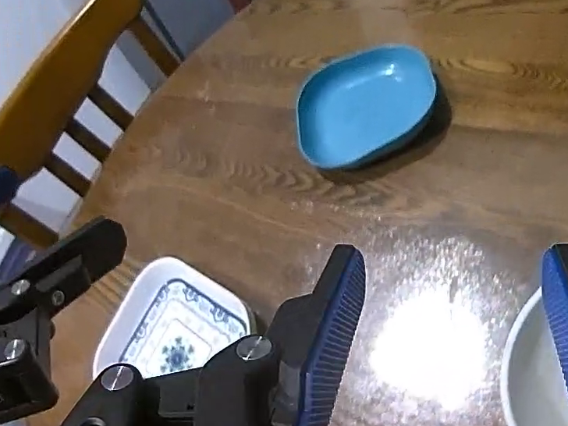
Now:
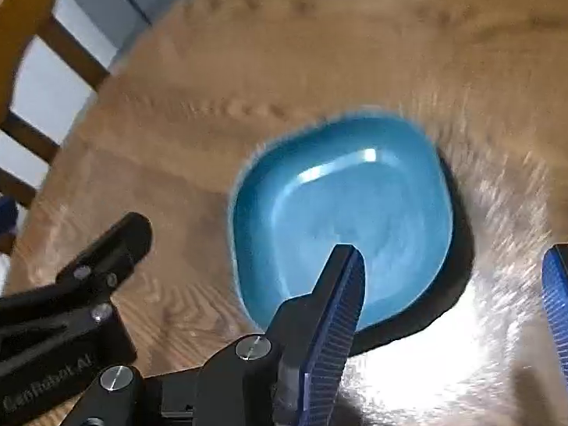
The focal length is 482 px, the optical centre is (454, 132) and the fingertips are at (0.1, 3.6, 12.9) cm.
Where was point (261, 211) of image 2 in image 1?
[314, 107]
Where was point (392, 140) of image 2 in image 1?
[404, 60]
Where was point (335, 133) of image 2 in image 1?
[364, 60]
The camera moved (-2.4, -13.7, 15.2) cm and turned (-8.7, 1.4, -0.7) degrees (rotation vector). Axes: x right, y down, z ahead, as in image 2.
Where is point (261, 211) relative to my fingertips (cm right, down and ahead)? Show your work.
Match in image 1: (314, 107)
Lens distortion: large, but it mostly cancels out here
With the camera's turn undone = (314, 107) rotated by (8.7, -1.4, 0.7) degrees = (299, 30)
Parallax in y = 30 - 211 = -181 px
Pixels from centre = 30 - 132 = -102 px
Depth = (focal length × move down - pixels from centre × move ahead) / parallax = (482 × (-13.7) - (-102) × 15.2) / (-181) = (-6603.4 - (-1550.4)) / (-181) = -5053 / (-181) = 27.9 cm
Right of the camera ≈ -12.0 cm
Down from the camera ≈ 4.9 cm
From the fingertips = (right, down, depth) - fingertips = (-12.0, 4.9, 27.9) - (0.1, 3.6, 12.9) = (-12.1, 1.3, 15.0) cm
Would closing now pinch that exact spot? no
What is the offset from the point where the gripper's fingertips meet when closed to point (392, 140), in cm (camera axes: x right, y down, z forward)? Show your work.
Match in image 1: (404, 60)
Lens distortion: small
With the camera's turn undone = (404, 60) rotated by (8.7, -1.4, 0.7) degrees = (391, -18)
Parallax in y = -18 - 140 = -158 px
Pixels from centre = -18 - 132 = -150 px
Depth = (focal length × move down - pixels from centre × move ahead) / parallax = (482 × (-13.7) - (-150) × 15.2) / (-158) = (-6603.4 - (-2280)) / (-158) = -4323.4 / (-158) = 27.4 cm
Right of the camera = (x - centre x) × depth / focal length = (392 - 454) × 27.4 / 482 = -3.5 cm
Down from the camera = (y - centre y) × depth / focal length = (140 - 132) × 27.4 / 482 = 0.5 cm
From the fingertips = (right, down, depth) - fingertips = (-3.5, 0.5, 27.4) - (0.1, 3.6, 12.9) = (-3.6, -3.1, 14.5) cm
Would closing now pinch that exact spot? no
